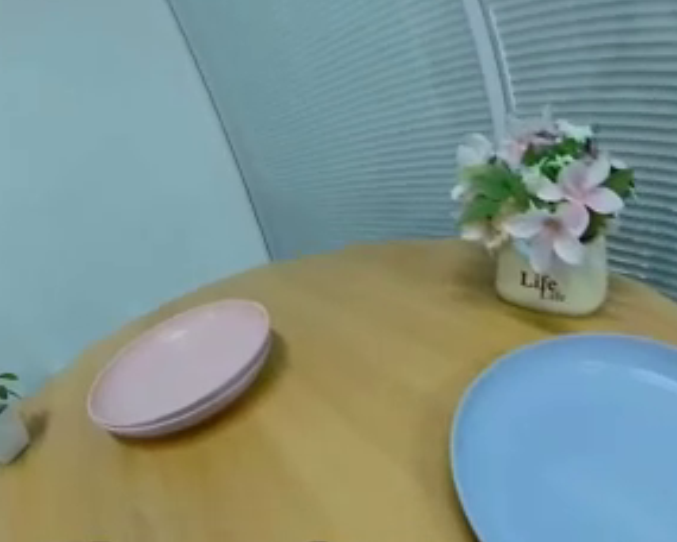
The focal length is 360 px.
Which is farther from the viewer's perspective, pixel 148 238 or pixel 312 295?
pixel 148 238

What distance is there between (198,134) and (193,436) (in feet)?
4.667

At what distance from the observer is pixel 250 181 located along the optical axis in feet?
5.029

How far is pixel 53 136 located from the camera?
3.725 feet

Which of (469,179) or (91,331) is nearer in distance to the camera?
(469,179)

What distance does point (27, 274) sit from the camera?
112.1cm

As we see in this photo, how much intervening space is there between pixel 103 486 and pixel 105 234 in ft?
4.323

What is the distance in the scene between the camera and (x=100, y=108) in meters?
1.225

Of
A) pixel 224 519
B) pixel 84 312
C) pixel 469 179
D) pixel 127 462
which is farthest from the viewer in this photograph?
pixel 84 312

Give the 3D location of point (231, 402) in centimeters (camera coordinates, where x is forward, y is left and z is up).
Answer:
(35.1, 10.8, -13.8)

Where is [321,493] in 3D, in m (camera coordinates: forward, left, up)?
(0.234, 0.003, -0.159)

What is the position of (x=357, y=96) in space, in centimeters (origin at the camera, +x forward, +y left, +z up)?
(99.2, -6.7, 45.9)

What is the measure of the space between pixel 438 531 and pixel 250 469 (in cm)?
15.4

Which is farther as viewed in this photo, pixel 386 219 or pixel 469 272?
pixel 386 219

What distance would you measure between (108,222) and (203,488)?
138.3 centimetres

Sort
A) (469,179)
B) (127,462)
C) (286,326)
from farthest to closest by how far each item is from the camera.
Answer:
(286,326) → (469,179) → (127,462)

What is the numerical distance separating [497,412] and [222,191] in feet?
4.856

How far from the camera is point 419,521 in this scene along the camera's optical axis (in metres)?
0.206

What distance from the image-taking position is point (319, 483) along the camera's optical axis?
24.3 cm

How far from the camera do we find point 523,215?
13.66 inches

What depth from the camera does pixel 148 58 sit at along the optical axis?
129.6cm

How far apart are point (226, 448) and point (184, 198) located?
136.7cm

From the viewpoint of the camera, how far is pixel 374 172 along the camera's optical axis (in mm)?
1070
